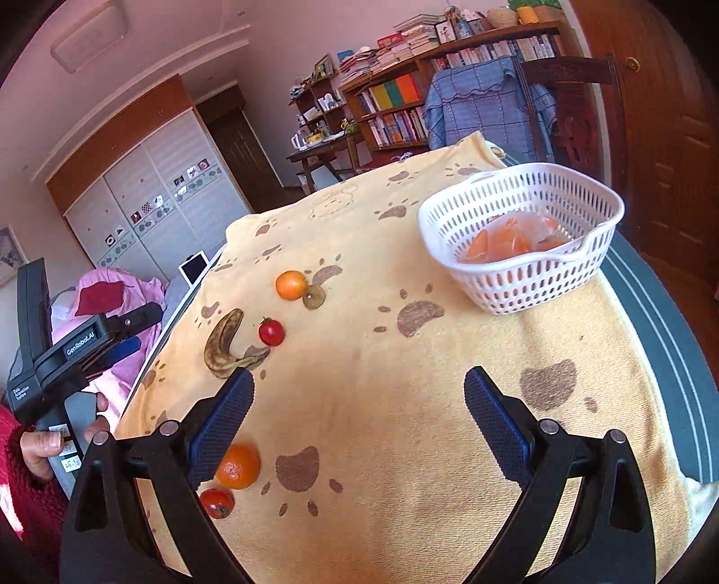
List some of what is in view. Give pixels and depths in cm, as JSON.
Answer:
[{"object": "white basket", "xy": [521, 225], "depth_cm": 20.0}]

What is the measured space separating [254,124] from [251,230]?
5154 millimetres

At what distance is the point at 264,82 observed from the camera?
2974 mm

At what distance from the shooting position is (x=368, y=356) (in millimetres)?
242

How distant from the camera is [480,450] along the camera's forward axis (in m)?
0.141

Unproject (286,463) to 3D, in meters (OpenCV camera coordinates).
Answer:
(-0.055, 0.134, 0.185)

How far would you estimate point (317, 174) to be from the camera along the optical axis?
9.742ft

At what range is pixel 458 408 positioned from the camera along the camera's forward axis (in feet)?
0.562

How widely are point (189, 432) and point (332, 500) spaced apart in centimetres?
13.5

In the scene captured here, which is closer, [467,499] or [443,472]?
[467,499]

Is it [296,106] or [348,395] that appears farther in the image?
[296,106]

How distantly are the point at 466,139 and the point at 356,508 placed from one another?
632mm

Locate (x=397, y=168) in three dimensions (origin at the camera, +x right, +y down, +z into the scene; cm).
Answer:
(8.9, -27.5, 55.5)

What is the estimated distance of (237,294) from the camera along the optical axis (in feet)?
1.429

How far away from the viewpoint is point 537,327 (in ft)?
0.594

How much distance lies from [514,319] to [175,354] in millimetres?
474

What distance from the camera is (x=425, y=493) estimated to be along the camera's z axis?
13.4 cm

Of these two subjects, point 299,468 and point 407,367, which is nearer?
point 299,468
